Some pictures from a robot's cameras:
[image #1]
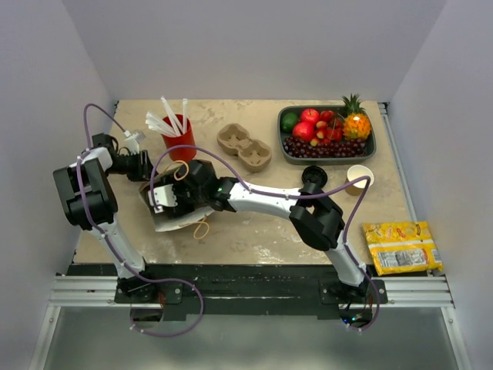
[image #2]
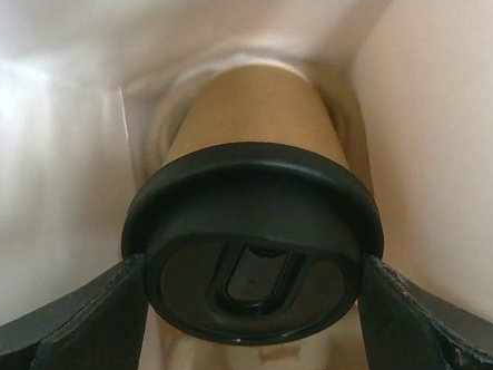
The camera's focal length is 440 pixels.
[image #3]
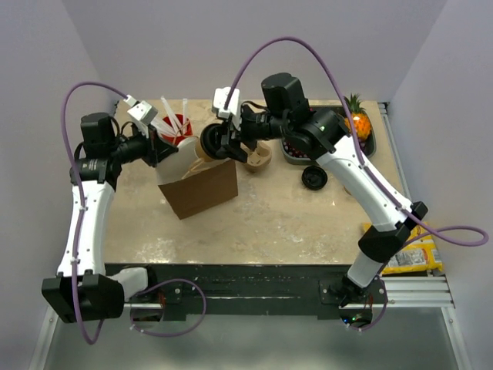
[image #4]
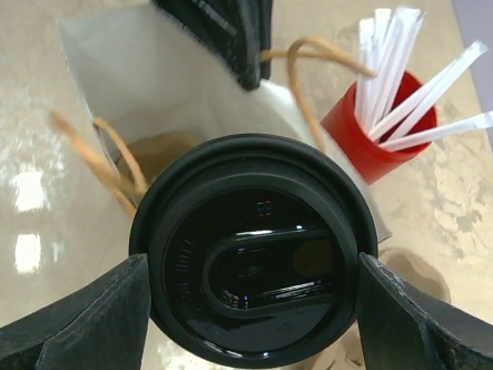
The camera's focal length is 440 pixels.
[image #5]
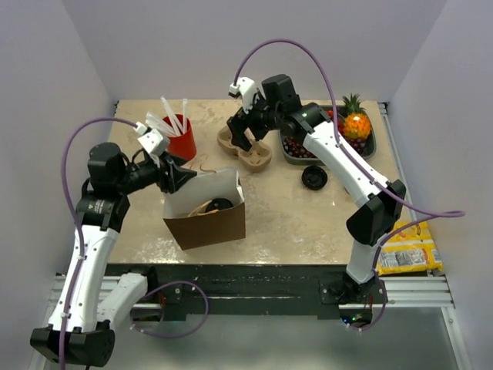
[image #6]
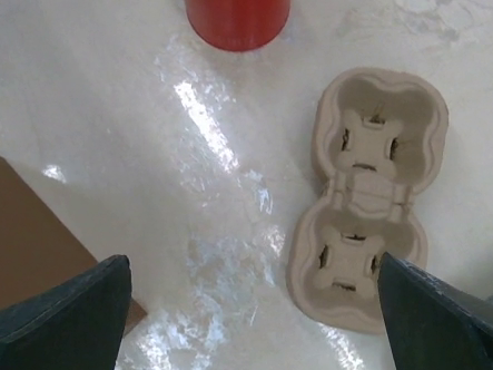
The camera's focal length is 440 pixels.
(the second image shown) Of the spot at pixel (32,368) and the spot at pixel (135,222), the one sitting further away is the spot at pixel (135,222).
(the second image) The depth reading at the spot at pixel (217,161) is 5 inches.
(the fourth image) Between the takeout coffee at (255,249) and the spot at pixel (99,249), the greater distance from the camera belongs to the spot at pixel (99,249).
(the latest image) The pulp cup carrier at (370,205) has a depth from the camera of 14 inches.
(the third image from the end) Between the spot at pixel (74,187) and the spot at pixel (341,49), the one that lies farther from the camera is the spot at pixel (341,49).
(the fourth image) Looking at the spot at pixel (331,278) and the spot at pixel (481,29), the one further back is the spot at pixel (481,29).
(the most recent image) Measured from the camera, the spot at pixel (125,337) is 16 inches away.
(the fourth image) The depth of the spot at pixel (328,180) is 6 inches.
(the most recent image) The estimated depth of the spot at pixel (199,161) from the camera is 17 inches.
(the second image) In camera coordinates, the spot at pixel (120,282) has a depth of 5 inches.
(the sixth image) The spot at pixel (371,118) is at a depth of 16 inches.
